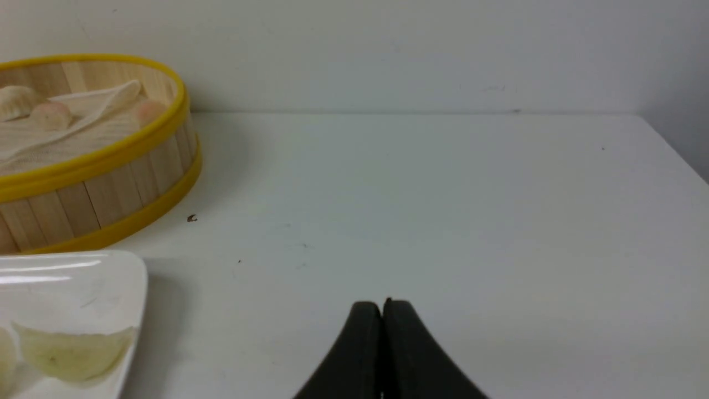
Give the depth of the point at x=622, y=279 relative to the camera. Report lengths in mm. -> 335 mm.
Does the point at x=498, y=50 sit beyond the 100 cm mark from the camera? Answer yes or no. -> no
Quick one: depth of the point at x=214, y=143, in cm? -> About 50.5 cm from the camera.
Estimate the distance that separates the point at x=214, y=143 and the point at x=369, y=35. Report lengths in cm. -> 19.0 cm or so.
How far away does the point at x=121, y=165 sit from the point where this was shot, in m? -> It's roughly 0.357 m from the lens.
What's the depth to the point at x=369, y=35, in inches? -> 20.0 in, roughly.
